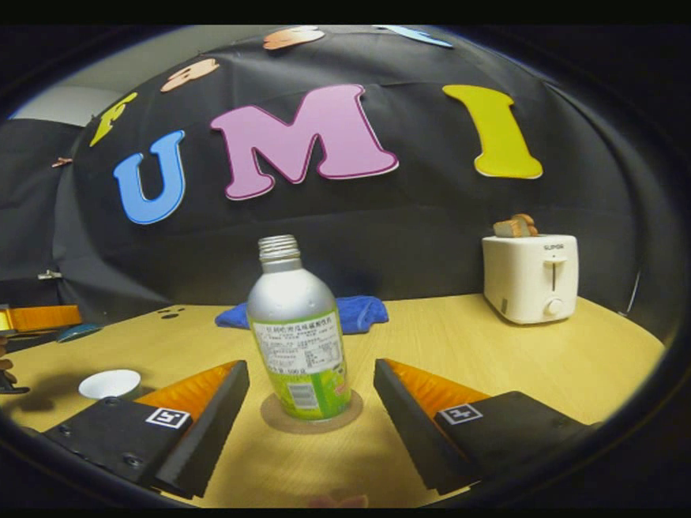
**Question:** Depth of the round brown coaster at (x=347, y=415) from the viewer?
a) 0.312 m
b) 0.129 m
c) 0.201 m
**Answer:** c

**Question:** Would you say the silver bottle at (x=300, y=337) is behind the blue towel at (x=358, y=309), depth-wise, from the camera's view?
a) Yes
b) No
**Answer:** b

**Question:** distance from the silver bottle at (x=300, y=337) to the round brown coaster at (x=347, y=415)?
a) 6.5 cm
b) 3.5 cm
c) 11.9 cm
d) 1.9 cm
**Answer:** c

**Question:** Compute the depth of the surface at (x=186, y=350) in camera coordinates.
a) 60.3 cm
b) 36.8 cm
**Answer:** b

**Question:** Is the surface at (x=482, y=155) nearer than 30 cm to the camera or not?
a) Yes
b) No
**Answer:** b

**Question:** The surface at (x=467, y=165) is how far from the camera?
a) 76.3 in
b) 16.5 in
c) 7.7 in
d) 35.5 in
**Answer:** b

